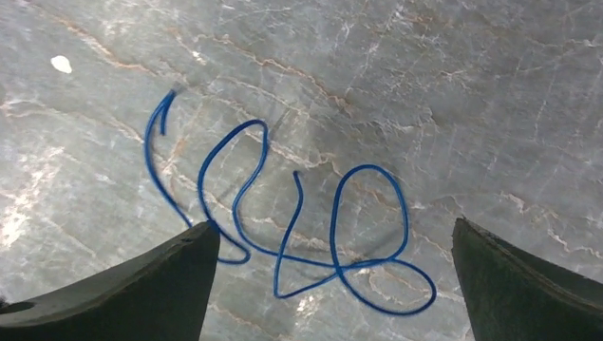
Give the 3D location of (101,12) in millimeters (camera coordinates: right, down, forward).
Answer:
(-74, -58, 159)

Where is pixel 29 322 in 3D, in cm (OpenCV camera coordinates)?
(-4.0, 2.3, 6.4)

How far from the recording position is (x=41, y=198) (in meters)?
0.20

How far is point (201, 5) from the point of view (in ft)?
0.50

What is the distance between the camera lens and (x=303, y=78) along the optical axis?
161mm

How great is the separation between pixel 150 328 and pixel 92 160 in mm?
117

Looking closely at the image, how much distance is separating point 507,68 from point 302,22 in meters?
0.08

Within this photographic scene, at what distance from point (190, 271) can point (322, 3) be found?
10.1cm

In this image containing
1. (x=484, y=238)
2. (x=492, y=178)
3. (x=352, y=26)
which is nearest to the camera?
(x=484, y=238)

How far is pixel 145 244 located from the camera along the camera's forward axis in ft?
0.69

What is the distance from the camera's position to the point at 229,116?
0.17 meters

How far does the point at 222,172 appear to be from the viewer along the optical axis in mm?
186

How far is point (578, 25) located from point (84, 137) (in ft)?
0.66

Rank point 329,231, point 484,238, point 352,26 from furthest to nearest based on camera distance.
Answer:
point 329,231 > point 352,26 > point 484,238

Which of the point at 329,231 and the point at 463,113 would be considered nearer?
the point at 463,113

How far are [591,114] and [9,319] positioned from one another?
0.19 m

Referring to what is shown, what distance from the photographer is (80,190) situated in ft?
0.65

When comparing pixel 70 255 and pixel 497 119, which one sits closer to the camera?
pixel 497 119

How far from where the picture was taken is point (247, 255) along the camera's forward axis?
0.676 ft

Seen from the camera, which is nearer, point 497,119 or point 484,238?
point 484,238

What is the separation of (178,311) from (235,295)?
112 millimetres

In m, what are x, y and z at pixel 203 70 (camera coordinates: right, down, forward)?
(-0.038, -0.039, 0.165)

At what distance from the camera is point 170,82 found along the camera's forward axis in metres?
0.17
